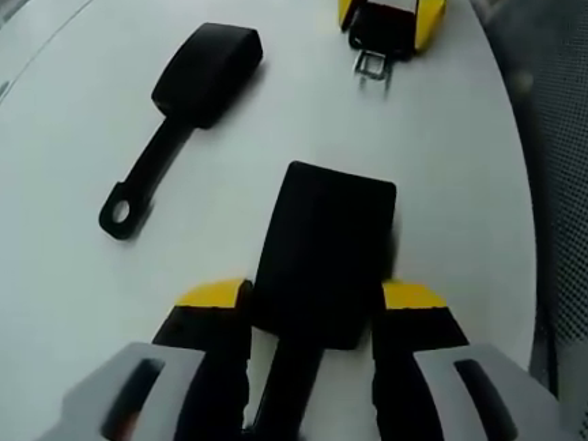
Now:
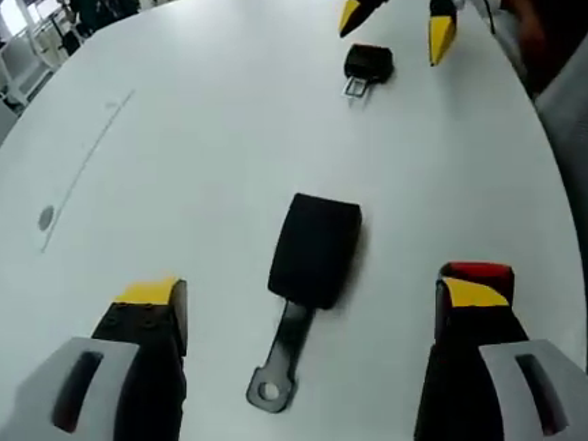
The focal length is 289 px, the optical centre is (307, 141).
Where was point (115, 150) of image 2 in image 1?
[73, 30]
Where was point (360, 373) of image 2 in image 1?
[220, 214]
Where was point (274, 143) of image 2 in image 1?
[206, 12]
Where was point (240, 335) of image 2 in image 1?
[117, 161]
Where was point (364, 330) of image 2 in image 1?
[237, 163]
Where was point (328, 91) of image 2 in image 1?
out of view
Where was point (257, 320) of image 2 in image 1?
[137, 146]
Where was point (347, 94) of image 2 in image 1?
out of view
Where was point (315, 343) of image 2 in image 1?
[182, 172]
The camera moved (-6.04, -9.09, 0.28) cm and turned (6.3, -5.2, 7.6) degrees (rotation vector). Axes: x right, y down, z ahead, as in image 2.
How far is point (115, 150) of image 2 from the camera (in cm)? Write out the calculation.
Match in image 1: (73, 30)
Lens distortion: too large to triangulate
Depth by eye ≈ 32.3 cm
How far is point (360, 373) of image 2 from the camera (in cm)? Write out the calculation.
Match in image 1: (220, 214)
Lens distortion: too large to triangulate
Depth by eye ≈ 14.1 cm
